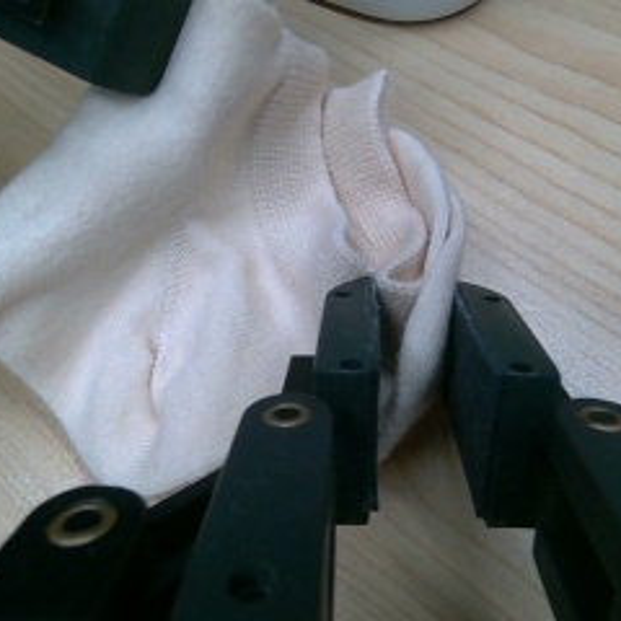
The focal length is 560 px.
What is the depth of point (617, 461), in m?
0.060
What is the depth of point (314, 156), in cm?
11.2
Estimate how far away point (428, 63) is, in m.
0.159
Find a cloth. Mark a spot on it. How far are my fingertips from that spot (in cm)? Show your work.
Where the fingertips would meet: pixel (411, 343), depth ≈ 11.2 cm
Cloth: pixel (228, 192), depth ≈ 10.5 cm
Ahead = object depth - fingertip depth = 10.5 - 11.2 = -0.7 cm
Right of the fingertips ≈ -3.5 cm
Down from the fingertips ≈ -2.8 cm
Total distance = √(ahead² + right² + down²) = √((-0.7)² + (-3.5)² + (-2.8)²) = 4.5 cm
